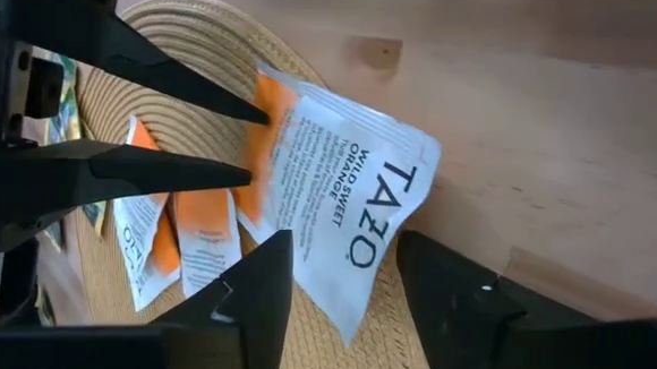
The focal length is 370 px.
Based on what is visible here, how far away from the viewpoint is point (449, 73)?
0.10 metres

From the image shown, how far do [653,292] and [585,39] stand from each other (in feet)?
0.17

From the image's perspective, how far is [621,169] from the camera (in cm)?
7.6

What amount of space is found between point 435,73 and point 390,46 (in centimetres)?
1.6

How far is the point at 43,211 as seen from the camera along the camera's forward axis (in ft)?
0.35

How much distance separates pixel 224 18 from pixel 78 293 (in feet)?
1.15

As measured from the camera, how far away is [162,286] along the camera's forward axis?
0.21m

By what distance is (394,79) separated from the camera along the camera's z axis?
106mm

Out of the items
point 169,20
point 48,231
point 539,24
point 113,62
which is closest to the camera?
point 539,24

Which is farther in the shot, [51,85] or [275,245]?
[51,85]

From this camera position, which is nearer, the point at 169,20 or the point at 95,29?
the point at 95,29

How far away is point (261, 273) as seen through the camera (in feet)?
0.25

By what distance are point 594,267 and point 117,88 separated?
0.25 metres

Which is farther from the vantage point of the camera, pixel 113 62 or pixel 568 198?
pixel 113 62

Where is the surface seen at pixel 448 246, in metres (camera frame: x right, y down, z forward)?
(0.033, 0.017, 0.102)

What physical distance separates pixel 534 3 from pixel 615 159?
1.47 inches

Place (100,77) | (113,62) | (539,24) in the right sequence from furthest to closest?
1. (100,77)
2. (113,62)
3. (539,24)

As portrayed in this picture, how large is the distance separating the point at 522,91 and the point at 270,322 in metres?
0.08

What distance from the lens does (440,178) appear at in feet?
0.33

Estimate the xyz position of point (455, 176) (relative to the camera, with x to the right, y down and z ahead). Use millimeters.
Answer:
(34, -2, 98)

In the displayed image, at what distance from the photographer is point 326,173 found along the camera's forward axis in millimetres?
114

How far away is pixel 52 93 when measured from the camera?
0.12 meters

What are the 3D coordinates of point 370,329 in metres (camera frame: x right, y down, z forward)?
(0.014, 0.048, 0.121)
